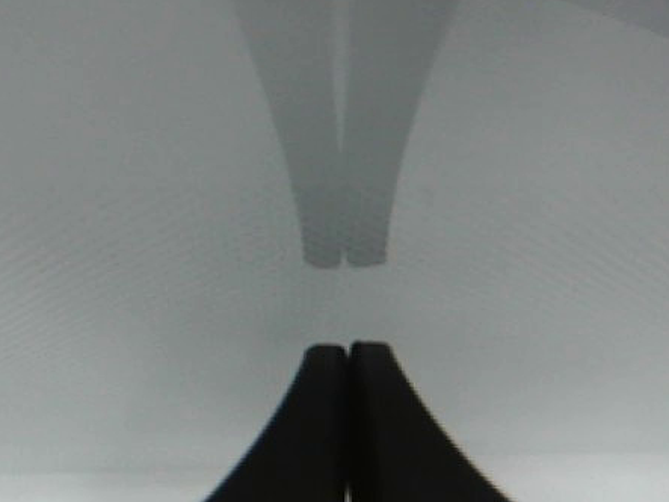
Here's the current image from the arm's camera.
Question: the depth at the surface at (x=381, y=478) (metres)? Reply in plain English.
Answer: The surface at (x=381, y=478) sits about 0.082 m away.

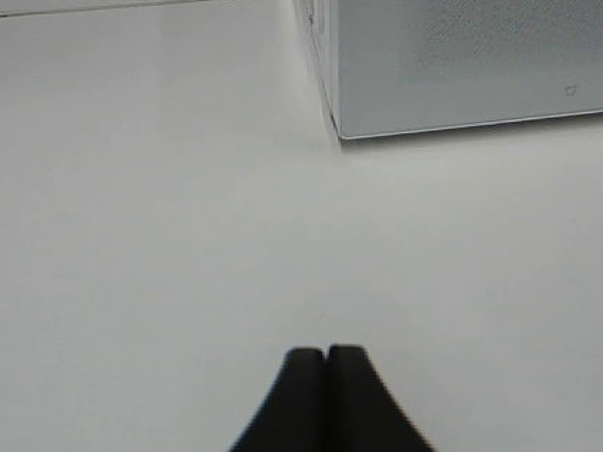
Question: the depth at the surface at (x=324, y=6) (metres)? Reply in plain English.
Answer: The surface at (x=324, y=6) sits about 0.483 m away.

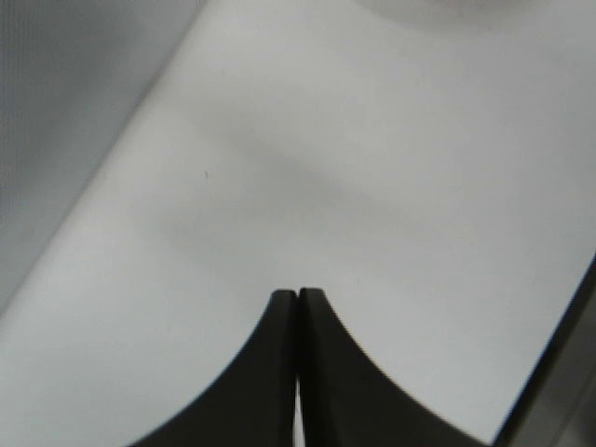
Question: the depth at the surface at (x=98, y=358) (metres)? Reply in plain English.
Answer: The surface at (x=98, y=358) sits about 0.294 m away.

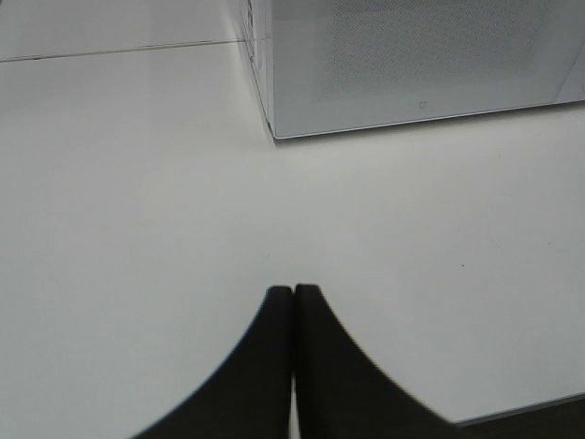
Question: the depth at the surface at (x=124, y=181) (metres)? Reply in plain English.
Answer: The surface at (x=124, y=181) sits about 0.489 m away.

